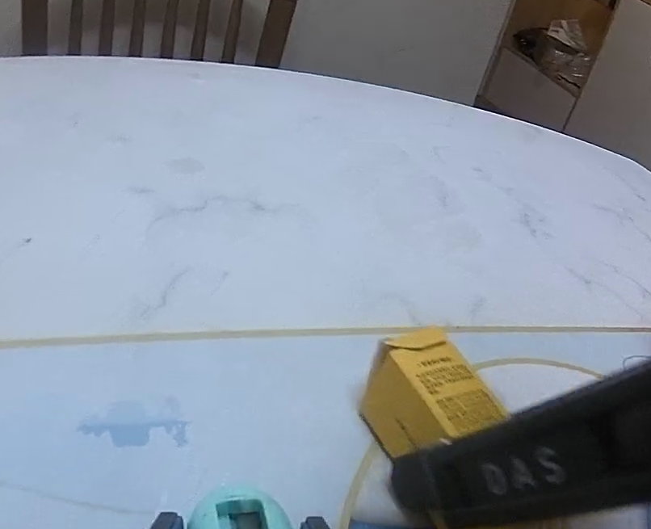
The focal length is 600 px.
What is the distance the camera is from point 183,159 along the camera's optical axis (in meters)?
0.33

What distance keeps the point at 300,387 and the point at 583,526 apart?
12.5 cm

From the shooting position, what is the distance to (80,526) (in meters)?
0.15

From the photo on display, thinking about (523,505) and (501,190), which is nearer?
(523,505)

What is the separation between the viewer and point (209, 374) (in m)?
0.21

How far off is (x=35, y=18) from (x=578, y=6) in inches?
102.06

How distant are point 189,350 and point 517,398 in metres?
0.14

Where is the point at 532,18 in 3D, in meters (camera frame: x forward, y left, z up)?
(2.834, -1.088, 1.311)

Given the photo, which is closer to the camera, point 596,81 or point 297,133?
point 297,133

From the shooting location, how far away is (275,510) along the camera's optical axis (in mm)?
145

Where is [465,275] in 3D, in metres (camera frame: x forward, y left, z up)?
(0.313, -0.074, -0.004)

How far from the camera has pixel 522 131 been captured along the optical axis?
55.4cm

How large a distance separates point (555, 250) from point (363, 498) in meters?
0.25

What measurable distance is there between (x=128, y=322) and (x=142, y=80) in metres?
0.25

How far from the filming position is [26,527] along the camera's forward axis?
144 mm

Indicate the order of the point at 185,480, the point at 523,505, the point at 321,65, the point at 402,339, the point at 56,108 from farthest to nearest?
the point at 321,65, the point at 56,108, the point at 402,339, the point at 185,480, the point at 523,505

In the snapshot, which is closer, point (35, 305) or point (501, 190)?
point (35, 305)

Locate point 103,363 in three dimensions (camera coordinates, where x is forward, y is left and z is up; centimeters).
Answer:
(20.2, 7.8, -3.4)

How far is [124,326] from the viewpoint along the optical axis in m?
0.22

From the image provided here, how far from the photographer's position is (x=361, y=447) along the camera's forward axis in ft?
0.67

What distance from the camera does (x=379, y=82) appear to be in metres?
1.29

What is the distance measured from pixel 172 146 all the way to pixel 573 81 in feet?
8.75

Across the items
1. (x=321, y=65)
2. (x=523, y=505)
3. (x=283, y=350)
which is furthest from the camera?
(x=321, y=65)
